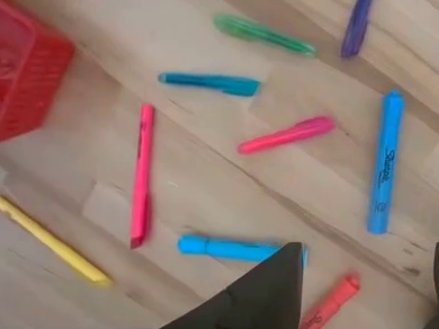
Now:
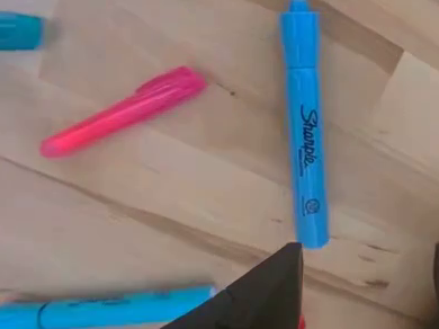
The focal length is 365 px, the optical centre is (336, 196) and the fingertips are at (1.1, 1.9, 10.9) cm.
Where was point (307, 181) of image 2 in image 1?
[381, 191]
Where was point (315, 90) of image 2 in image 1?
[395, 139]
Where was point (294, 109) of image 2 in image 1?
[381, 148]
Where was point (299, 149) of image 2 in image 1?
[380, 172]
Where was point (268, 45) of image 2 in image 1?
[373, 111]
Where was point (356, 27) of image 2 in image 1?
[425, 108]
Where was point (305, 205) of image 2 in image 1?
[377, 206]
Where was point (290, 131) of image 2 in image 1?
[377, 160]
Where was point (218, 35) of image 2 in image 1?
[347, 102]
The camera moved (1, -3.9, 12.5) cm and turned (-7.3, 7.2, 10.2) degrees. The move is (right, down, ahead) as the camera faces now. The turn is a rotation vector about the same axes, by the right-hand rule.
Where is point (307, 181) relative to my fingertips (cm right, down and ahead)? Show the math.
In image 1: (381, 191)
Lens distortion: small
Corrected for the turn = (381, 191) rotated by (7.3, -7.2, -10.2) degrees = (330, 141)
Disparity in y = 141 - 181 = -40 px
Pixels from centre = 141 - 196 = -55 px
Depth = (focal length * move down - pixels from centre * move ahead) / disparity = (365 * (-3.9) - (-55) * 12.5) / (-40) = (-1423.5 - (-687.5)) / (-40) = -736 / (-40) = 18.4 cm
Right of the camera = (x - centre x) * depth / focal length = (307 - 336) * 18.4 / 365 = -1.5 cm
Down from the camera = (y - centre y) * depth / focal length = (181 - 196) * 18.4 / 365 = -0.8 cm
Offset = (right, down, depth) - fingertips = (-1.5, -0.8, 18.4) - (1.1, 1.9, 10.9) = (-2.6, -2.7, 7.5) cm
Between the fingers? no
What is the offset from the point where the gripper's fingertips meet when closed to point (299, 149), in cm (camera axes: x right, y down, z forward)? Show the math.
In image 1: (380, 172)
Lens distortion: small
Corrected for the turn = (380, 172) rotated by (7.3, -7.2, -10.2) degrees = (325, 122)
Disparity in y = 122 - 149 = -27 px
Pixels from centre = 122 - 196 = -74 px
Depth = (focal length * move down - pixels from centre * move ahead) / disparity = (365 * (-3.9) - (-74) * 12.5) / (-27) = (-1423.5 - (-925)) / (-27) = -498.5 / (-27) = 18.5 cm
Right of the camera = (x - centre x) * depth / focal length = (299 - 336) * 18.5 / 365 = -1.9 cm
Down from the camera = (y - centre y) * depth / focal length = (149 - 196) * 18.5 / 365 = -2.4 cm
Offset = (right, down, depth) - fingertips = (-1.9, -2.4, 18.5) - (1.1, 1.9, 10.9) = (-3.0, -4.3, 7.6) cm
Between the fingers? no
